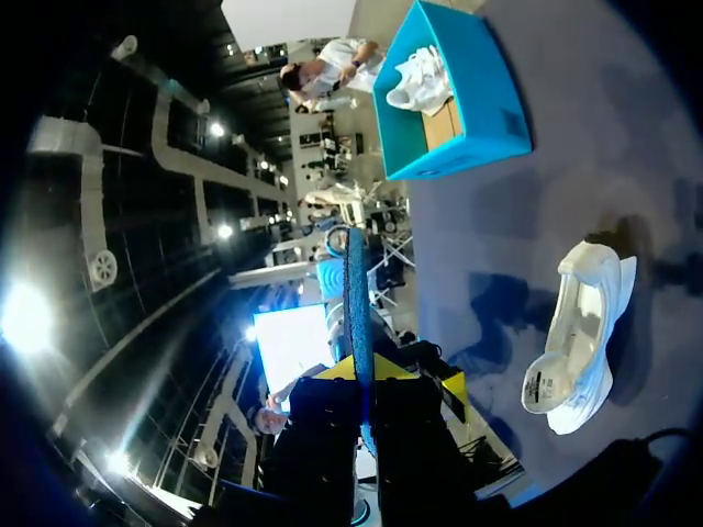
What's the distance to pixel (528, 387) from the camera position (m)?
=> approximately 0.17 meters
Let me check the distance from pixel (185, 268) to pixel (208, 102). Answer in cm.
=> approximately 479 centimeters
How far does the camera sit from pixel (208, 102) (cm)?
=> approximately 411 centimeters
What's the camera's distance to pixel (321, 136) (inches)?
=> approximately 239 inches
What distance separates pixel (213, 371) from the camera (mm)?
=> approximately 4690 millimeters
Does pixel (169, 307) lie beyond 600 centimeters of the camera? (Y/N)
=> N
